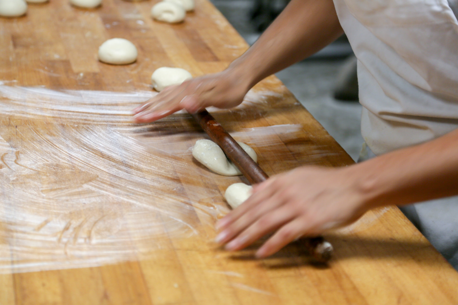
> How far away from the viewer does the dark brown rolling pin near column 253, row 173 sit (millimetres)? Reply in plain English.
Depth: 798 mm.
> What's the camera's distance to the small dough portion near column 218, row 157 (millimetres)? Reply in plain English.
The depth is 840 mm.
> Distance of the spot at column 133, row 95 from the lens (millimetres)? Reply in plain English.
Its depth is about 1001 mm.
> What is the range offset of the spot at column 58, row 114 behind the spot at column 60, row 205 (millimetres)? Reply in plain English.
The spot at column 58, row 114 is 169 mm farther back.
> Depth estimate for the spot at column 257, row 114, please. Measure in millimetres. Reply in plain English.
Around 991 mm.
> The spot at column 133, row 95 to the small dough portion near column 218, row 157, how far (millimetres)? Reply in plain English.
My estimate is 230 mm.
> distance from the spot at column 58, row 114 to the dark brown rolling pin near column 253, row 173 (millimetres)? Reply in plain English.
Estimated: 308 mm.
